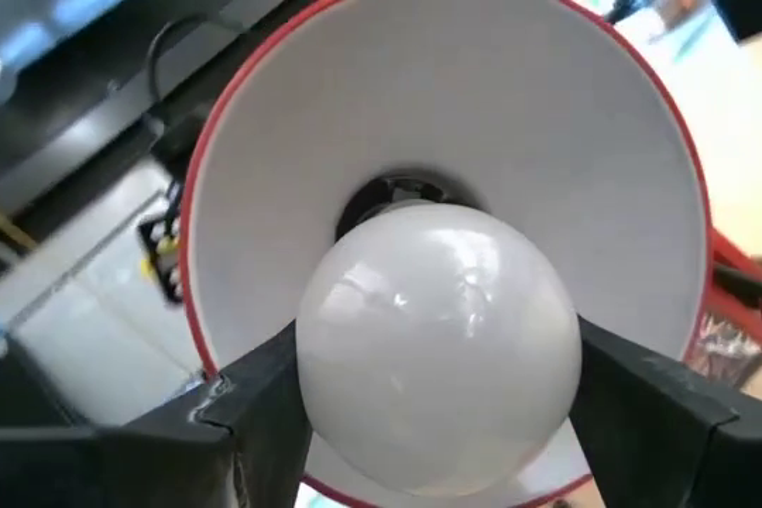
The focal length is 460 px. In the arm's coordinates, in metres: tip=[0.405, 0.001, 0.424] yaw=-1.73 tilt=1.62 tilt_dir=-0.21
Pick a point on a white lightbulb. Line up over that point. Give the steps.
White lightbulb: at (436, 346)
Going straight down, the gripper lands: below the image
Error right in the image ≈ 0.005 m
Error up in the image ≈ -0.029 m (as if seen from straight overhead; perspective puts the point's pixel above the landing spot)
Image right, in the arm's axes = (cos(yaw), sin(yaw)) = (cos(-1.73), sin(-1.73)) = (-0.159, -0.987)
Image up, in the arm's axes = (-sin(yaw), cos(yaw)) = (0.987, -0.159)
Move = error right × image right + error up × image up = 0.005 × (-0.159, -0.987) + (-0.029) × (0.987, -0.159) = (-0.029, 0.000) m
Goal = tip + move = (0.405, 0.001) + (-0.029, 0.000) = (0.376, 0.001) m
Length of the move = √((-0.029)² + 0.000²) = 0.029 m
Lined up to begin with (within 0.02 m)? 0.029 ≥ 0.02, so no
